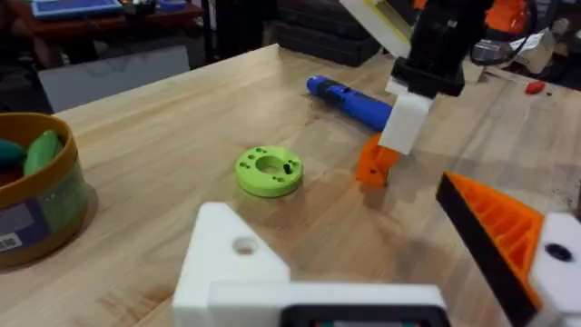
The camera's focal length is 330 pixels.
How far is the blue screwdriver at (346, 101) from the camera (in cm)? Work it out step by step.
Physical size: about 4.2 cm
Endpoints: (342, 111), (353, 89)
Apparent size = sqrt((353 - 342)^2 + (111 - 89)^2) = 25 px
Distance from the camera = focal length * physical size / apparent size = 330 * 4.2 / 25 = 55.4 cm
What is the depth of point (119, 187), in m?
0.413
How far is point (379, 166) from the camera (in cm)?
42.4
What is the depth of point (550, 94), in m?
0.740
